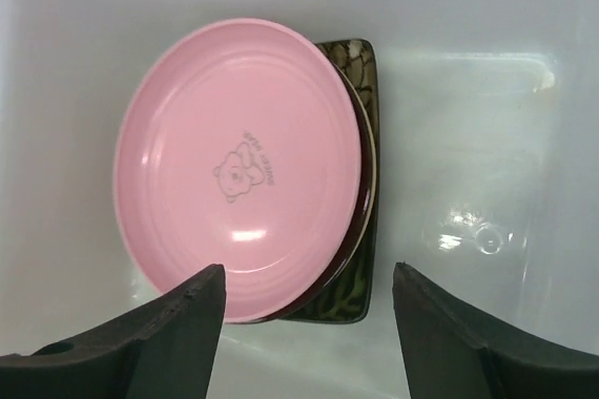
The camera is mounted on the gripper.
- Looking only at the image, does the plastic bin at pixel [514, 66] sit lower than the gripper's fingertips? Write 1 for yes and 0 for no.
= 0
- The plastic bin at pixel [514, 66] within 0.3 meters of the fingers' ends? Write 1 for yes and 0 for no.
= 1
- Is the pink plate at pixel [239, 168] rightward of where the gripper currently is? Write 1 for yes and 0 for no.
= 0
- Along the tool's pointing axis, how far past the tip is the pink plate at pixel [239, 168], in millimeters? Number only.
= 135
